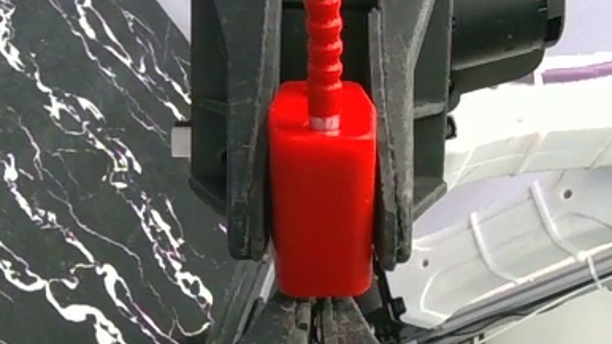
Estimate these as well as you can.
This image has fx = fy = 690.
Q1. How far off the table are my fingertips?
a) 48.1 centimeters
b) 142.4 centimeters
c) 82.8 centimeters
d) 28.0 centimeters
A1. d

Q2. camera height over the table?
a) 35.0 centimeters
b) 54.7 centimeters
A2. a

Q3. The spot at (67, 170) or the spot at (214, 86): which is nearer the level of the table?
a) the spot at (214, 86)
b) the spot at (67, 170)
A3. b

